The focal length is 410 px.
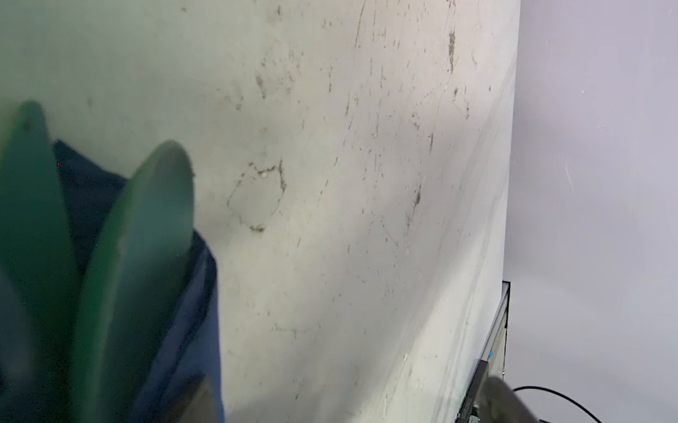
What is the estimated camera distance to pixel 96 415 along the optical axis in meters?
0.07

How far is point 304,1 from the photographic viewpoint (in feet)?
0.43

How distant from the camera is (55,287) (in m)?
0.07

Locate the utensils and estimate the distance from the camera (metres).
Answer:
[128, 288], 0.076 metres

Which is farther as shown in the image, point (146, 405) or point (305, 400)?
point (305, 400)

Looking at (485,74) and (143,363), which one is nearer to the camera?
(143,363)

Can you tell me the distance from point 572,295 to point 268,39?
715 millimetres

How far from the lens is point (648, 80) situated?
55.7cm

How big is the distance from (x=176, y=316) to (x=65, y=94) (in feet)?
0.15

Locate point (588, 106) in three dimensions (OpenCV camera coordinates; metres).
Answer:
(0.374, -0.149, 0.601)

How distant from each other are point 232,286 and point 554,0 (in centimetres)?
66.3

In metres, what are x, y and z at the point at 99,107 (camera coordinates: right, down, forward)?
(-0.047, -0.019, 0.082)

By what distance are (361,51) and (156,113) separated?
0.10 meters

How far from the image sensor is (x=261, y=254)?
0.433ft

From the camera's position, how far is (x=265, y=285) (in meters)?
0.14

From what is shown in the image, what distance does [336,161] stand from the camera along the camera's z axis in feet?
0.54

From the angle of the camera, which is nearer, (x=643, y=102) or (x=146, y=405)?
(x=146, y=405)

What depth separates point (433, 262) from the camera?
0.30 meters
